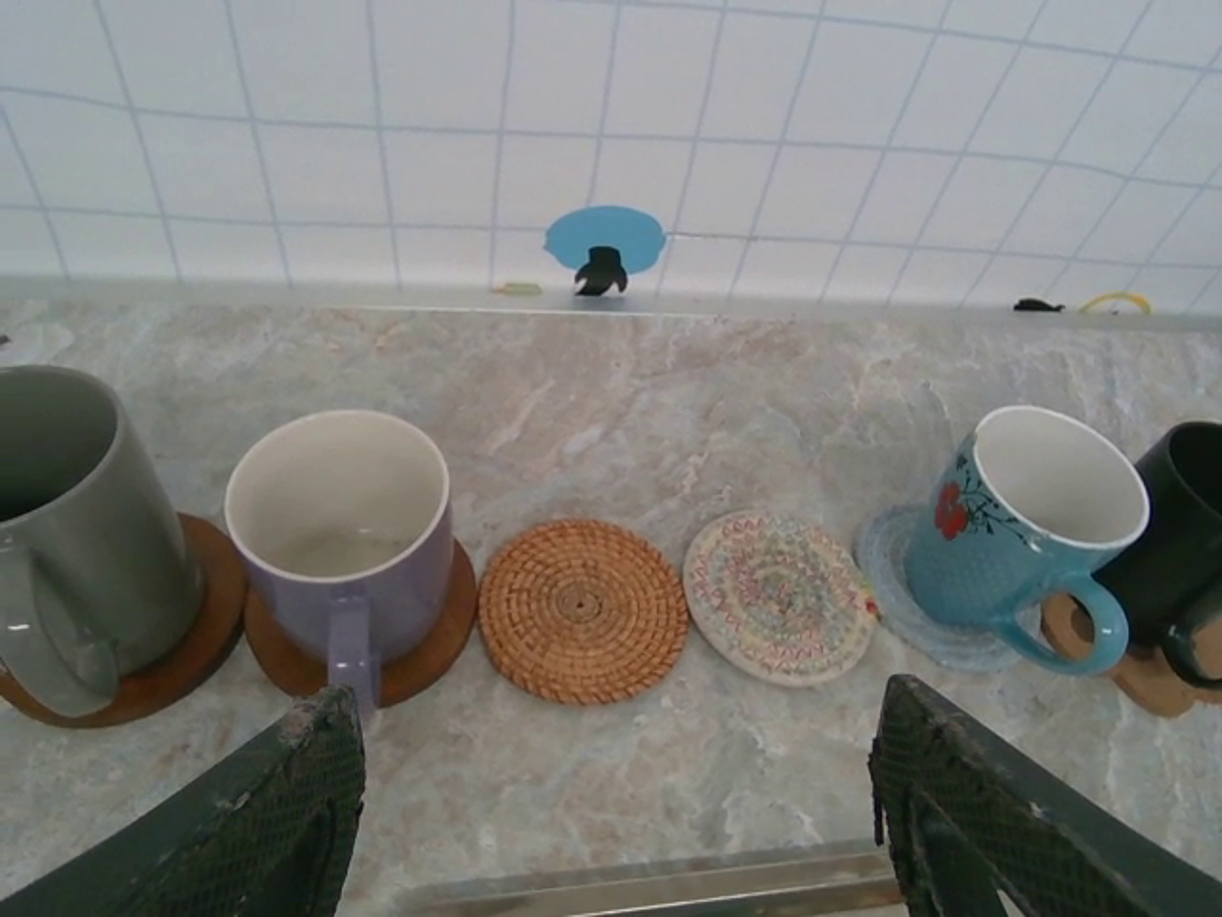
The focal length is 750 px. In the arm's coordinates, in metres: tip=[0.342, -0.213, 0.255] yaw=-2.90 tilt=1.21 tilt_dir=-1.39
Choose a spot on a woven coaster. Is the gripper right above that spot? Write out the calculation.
Woven coaster: pixel (583, 608)
Spot straight below the gripper: below the picture
Gap right in the picture ≈ 0.020 m
Gap up in the picture ≈ 0.160 m
Picture right, in the arm's axes = (cos(yaw), sin(yaw)) = (cos(-2.90), sin(-2.90)) = (-0.971, -0.239)
Picture up, in the arm's axes = (-sin(yaw), cos(yaw)) = (0.239, -0.971)
Move = gap right * picture right + gap up * picture up = 0.020 * (-0.971, -0.239) + 0.160 * (0.239, -0.971) = (0.019, -0.160) m
New position = tip + move = (0.342, -0.213) + (0.019, -0.160) = (0.361, -0.373) m
Distance to move = sqrt(0.019^2 + (-0.160)^2) = 0.161 m
Lined up (within 0.02 m)? 0.161 >= 0.02, so no
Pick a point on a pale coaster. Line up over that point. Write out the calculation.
Pale coaster: pixel (781, 595)
Spot straight below the gripper: below the picture
Gap right in the picture ≈ 0.126 m
Gap up in the picture ≈ 0.175 m
Picture right, in the arm's axes = (cos(yaw), sin(yaw)) = (cos(-2.90), sin(-2.90)) = (-0.971, -0.239)
Picture up, in the arm's axes = (-sin(yaw), cos(yaw)) = (0.239, -0.971)
Move = gap right * picture right + gap up * picture up = 0.126 * (-0.971, -0.239) + 0.175 * (0.239, -0.971) = (-0.081, -0.200) m
New position = tip + move = (0.342, -0.213) + (-0.081, -0.200) = (0.261, -0.413) m
Distance to move = sqrt((-0.081)^2 + (-0.200)^2) = 0.216 m
Lined up before moving (within 0.02 m)? 0.216 >= 0.02, so no
